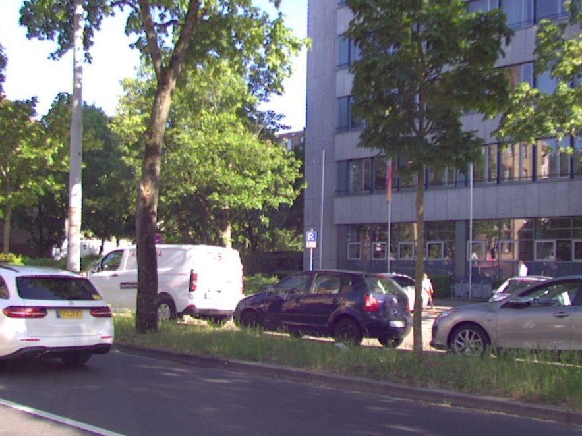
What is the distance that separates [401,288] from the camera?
12.7 m

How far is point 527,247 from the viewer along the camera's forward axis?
126 ft

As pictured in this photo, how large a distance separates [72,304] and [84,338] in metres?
0.43

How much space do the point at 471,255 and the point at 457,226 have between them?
356cm

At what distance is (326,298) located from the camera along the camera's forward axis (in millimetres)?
12349

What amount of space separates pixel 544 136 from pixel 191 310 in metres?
10.2

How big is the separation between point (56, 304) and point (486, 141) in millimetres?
6067

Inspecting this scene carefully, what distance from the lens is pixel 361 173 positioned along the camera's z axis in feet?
126

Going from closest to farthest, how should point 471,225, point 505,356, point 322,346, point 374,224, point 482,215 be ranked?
point 505,356, point 322,346, point 471,225, point 482,215, point 374,224

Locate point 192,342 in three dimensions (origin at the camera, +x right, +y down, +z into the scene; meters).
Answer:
(-1.78, 2.18, 11.75)

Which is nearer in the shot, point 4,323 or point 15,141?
point 4,323

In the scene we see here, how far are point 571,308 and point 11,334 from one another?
7677 mm

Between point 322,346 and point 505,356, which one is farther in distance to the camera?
point 322,346

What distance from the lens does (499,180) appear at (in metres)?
33.4

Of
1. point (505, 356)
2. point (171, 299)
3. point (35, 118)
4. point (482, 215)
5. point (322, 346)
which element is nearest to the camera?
point (505, 356)

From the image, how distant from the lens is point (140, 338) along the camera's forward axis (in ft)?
28.7

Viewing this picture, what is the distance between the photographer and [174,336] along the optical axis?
38.9 ft

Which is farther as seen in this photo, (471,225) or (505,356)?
(471,225)

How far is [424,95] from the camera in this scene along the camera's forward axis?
978 cm

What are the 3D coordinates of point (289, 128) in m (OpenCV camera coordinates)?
(-0.13, -4.97, 37.67)

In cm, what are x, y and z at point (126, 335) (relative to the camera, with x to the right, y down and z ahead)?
(-215, 150, 850)

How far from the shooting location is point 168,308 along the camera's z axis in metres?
15.2

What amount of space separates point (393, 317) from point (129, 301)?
5.33m
